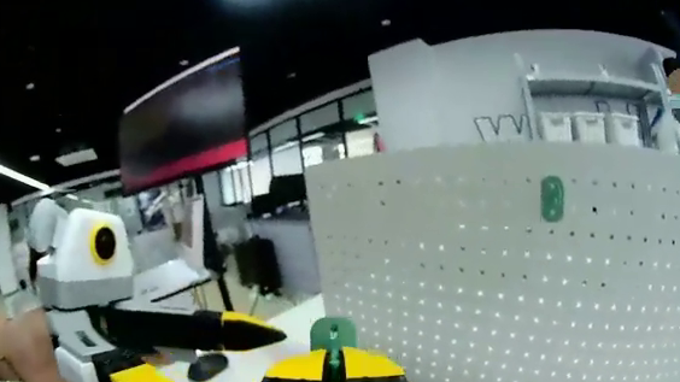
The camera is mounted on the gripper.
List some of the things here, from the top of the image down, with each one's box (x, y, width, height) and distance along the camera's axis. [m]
large black screen: [119, 49, 128, 145]; 0.605 m
black chair: [234, 236, 48, 58]; 2.560 m
black computer mouse: [187, 353, 42, 29]; 0.421 m

